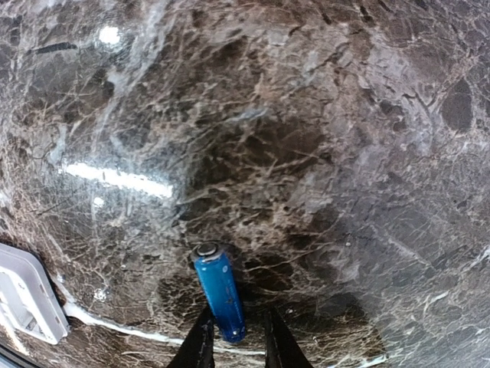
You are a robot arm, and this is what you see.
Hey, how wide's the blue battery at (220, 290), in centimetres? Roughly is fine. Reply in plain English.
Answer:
A grasp on the blue battery at (220, 290) requires a jaw opening of about 1 centimetre.
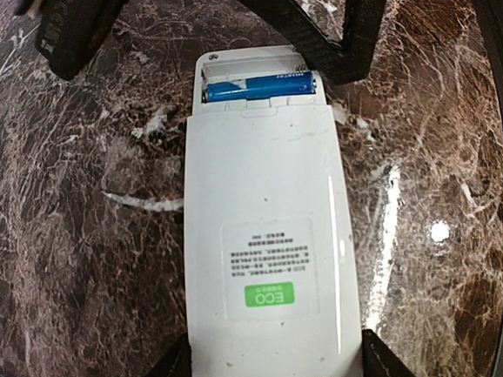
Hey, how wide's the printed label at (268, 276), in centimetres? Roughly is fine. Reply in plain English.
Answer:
A grasp on the printed label at (268, 276) requires a jaw opening of about 3 centimetres.
